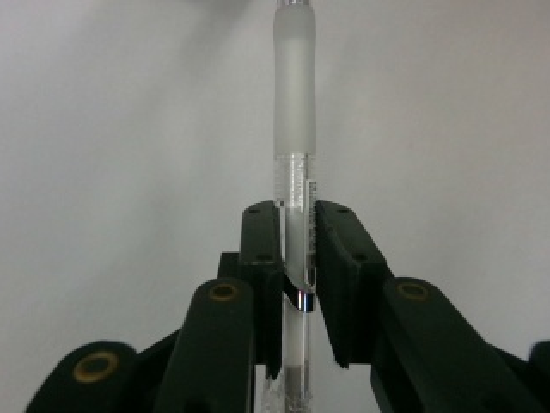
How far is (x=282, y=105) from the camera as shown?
0.085 m

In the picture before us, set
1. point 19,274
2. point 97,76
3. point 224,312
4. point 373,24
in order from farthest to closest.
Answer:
point 373,24
point 97,76
point 19,274
point 224,312

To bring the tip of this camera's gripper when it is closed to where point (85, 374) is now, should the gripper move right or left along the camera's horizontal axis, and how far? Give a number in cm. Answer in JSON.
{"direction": "left", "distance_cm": 3.4}

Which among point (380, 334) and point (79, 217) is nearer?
point (380, 334)

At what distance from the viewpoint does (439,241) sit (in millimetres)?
168

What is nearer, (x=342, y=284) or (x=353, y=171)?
(x=342, y=284)

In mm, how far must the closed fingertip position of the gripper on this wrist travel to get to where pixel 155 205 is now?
71

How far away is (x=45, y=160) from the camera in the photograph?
155mm

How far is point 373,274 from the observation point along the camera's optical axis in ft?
0.242

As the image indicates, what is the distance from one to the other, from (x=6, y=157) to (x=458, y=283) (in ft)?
0.660

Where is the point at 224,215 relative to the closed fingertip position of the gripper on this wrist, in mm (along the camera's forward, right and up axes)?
(45, -28, 4)

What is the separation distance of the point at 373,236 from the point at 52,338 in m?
0.136

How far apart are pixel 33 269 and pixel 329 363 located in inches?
4.86

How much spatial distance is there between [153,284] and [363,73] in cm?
13.8

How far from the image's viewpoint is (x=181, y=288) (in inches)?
5.90

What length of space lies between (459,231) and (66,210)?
0.561ft

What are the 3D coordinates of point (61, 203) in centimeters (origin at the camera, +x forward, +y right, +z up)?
(15.1, -8.9, 0.1)

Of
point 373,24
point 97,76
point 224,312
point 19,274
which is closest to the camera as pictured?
point 224,312

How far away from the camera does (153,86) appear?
0.552 ft

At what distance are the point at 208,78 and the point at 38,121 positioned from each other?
0.251ft

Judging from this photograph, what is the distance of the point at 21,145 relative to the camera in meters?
0.155

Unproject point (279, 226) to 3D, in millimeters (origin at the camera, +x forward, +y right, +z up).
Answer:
(86, 1, -5)

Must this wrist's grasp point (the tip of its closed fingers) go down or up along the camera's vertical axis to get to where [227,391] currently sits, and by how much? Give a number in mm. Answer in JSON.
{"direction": "down", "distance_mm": 16}

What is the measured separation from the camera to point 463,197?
0.175 metres

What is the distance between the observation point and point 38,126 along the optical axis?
0.517 feet

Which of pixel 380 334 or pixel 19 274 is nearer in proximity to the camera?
pixel 380 334

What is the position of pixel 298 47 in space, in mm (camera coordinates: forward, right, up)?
(84, 5, 36)
